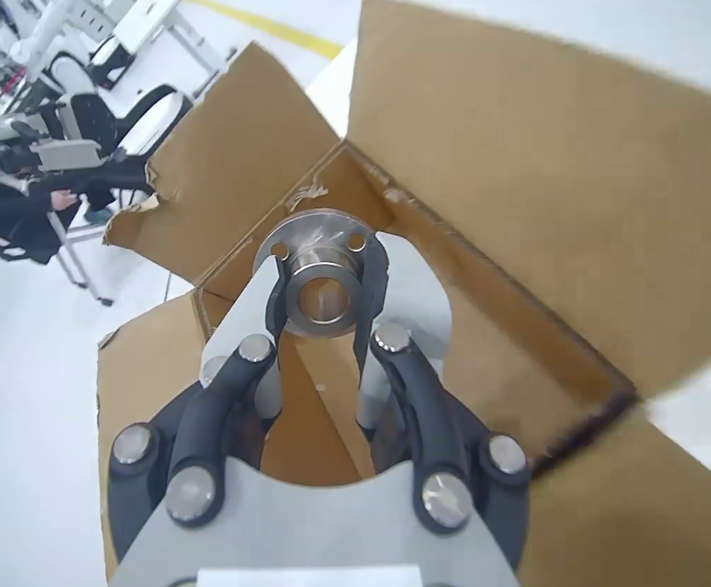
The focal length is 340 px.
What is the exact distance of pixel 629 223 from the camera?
5.77 inches

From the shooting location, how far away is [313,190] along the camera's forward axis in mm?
351

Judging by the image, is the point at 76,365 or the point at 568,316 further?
the point at 76,365

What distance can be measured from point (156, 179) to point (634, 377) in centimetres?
36.3

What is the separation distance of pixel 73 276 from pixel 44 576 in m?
1.86

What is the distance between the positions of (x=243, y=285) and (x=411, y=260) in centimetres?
32.1

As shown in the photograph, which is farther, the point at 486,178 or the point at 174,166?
the point at 174,166

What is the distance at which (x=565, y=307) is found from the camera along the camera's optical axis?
0.18m

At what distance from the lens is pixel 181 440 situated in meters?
0.07

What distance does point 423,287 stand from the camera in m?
0.10

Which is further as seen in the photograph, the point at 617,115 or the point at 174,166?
the point at 174,166

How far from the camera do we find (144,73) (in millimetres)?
3058

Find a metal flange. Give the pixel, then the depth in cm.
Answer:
[318,257], 11.9 cm

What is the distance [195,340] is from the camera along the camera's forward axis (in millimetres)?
327

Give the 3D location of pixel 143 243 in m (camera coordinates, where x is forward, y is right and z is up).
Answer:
(0.309, -0.208, 0.048)

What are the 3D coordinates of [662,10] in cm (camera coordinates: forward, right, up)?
(96.8, 100.9, 90.8)

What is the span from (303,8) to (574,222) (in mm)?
2635

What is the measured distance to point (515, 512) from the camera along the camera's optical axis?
6.6cm
